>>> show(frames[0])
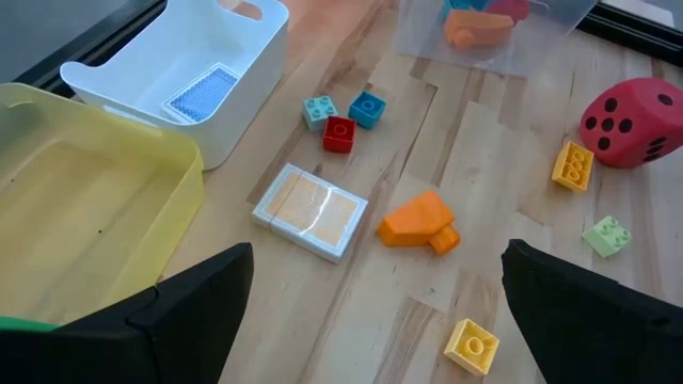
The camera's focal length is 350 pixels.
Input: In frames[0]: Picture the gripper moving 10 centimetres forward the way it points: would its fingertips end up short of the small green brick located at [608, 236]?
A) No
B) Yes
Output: B) Yes
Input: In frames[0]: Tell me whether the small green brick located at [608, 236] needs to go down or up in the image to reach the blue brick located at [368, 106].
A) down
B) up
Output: B) up
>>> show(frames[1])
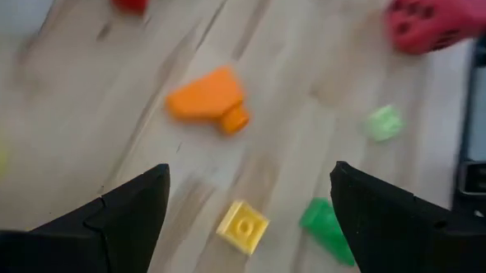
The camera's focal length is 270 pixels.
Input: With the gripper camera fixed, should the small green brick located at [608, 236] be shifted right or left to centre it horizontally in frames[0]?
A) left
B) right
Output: A) left
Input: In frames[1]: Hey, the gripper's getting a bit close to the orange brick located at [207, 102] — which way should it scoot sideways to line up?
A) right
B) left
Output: B) left
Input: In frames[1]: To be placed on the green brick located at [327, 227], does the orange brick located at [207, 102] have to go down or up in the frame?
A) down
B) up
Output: A) down
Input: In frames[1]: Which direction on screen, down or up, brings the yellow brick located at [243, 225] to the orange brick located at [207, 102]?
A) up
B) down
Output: A) up
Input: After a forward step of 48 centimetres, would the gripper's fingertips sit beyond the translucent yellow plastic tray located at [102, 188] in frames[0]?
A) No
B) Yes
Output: B) Yes
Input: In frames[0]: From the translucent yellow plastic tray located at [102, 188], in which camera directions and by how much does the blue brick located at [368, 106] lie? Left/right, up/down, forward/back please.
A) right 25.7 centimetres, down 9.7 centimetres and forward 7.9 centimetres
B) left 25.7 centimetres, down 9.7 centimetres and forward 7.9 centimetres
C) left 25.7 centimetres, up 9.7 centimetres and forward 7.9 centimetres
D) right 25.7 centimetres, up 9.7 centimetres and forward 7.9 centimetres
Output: D) right 25.7 centimetres, up 9.7 centimetres and forward 7.9 centimetres
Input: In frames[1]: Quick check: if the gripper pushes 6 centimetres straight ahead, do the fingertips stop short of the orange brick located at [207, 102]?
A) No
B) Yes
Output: B) Yes
